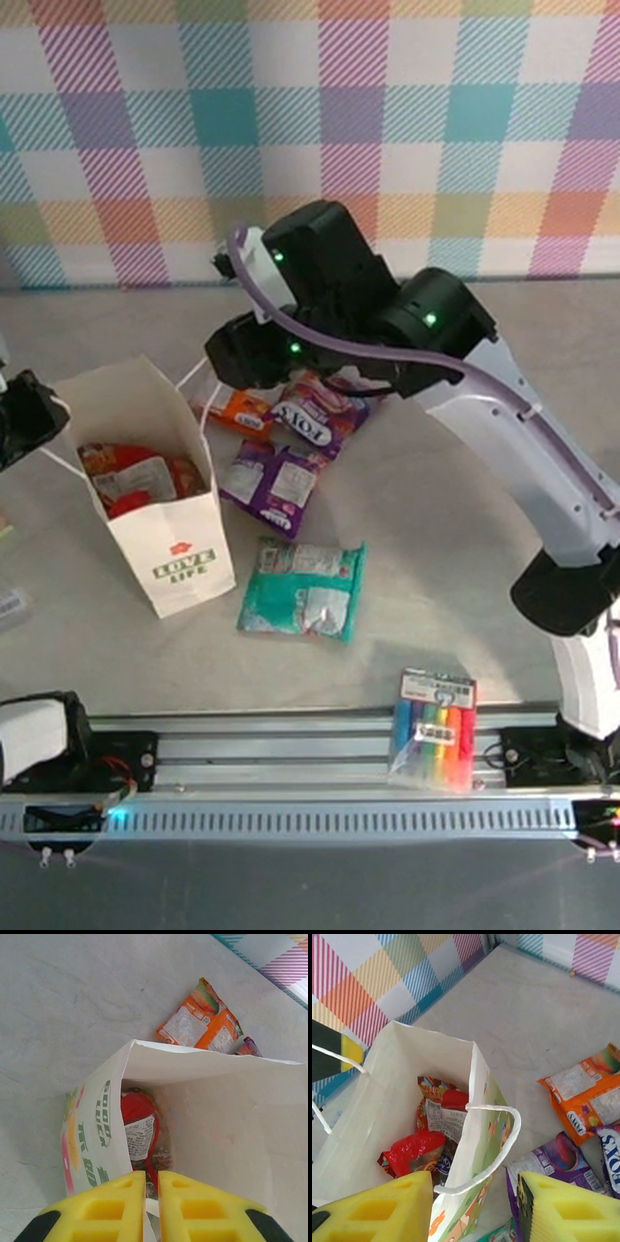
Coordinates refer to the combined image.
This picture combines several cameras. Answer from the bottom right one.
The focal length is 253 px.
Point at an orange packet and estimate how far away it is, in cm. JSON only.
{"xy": [598, 1091], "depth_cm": 43.0}
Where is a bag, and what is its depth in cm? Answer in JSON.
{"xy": [345, 1133], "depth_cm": 25.9}
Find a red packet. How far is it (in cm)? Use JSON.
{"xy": [415, 1149], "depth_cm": 34.9}
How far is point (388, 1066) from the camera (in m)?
0.31
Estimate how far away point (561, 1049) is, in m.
0.52
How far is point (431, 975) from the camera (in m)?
0.67
